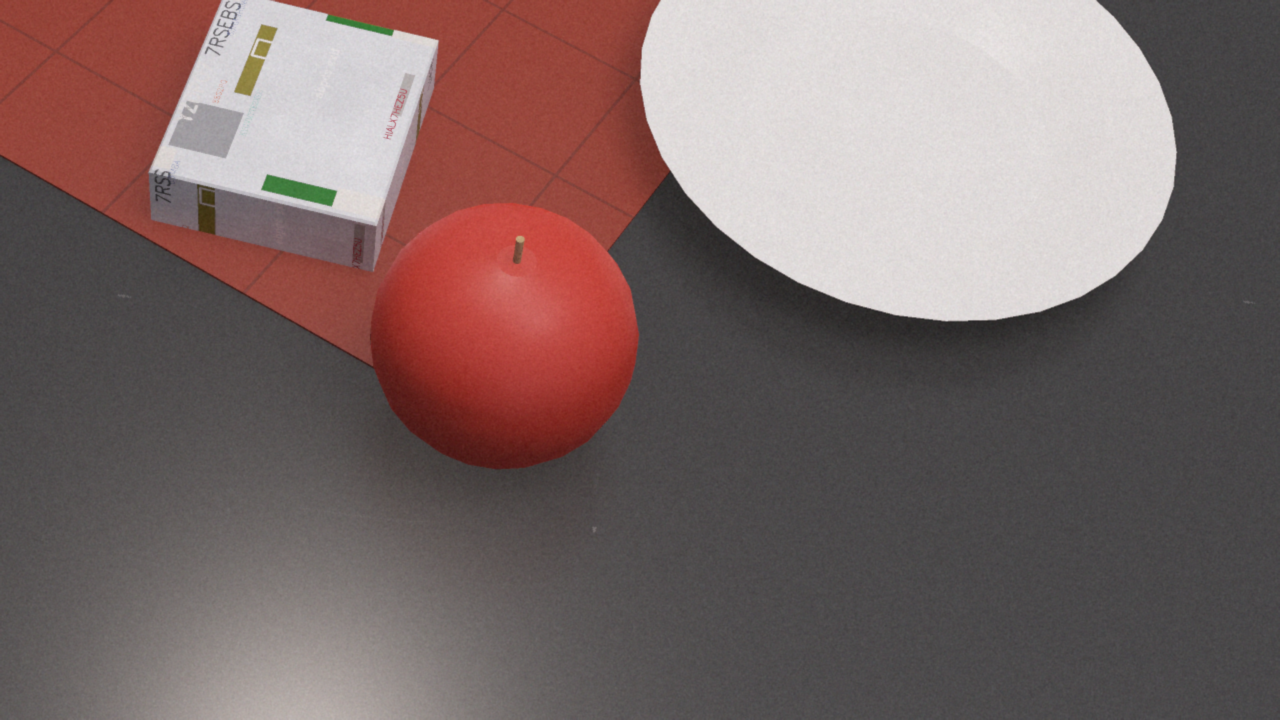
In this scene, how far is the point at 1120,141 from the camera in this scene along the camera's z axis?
31.15 inches

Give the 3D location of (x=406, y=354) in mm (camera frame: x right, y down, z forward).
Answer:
(-68, -2, 641)

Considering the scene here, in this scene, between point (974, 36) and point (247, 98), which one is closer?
point (247, 98)

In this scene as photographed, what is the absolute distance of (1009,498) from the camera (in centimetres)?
71.1

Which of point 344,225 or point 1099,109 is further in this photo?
point 1099,109

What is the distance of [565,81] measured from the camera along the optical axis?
78.7cm

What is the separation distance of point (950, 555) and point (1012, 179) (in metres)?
0.159

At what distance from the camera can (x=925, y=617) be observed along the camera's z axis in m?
0.680

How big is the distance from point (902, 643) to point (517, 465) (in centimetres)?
13.0

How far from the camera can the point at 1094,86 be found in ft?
2.648

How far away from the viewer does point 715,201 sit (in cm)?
74.2

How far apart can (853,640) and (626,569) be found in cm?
7.3

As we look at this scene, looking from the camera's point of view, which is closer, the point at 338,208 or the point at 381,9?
the point at 338,208

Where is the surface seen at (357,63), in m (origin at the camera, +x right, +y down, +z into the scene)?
(-0.096, -0.100, 0.743)

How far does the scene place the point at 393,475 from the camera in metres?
0.682

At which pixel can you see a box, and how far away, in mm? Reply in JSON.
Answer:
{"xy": [294, 131], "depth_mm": 722}

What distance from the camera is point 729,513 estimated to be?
0.692 m

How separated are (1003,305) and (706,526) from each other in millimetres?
131
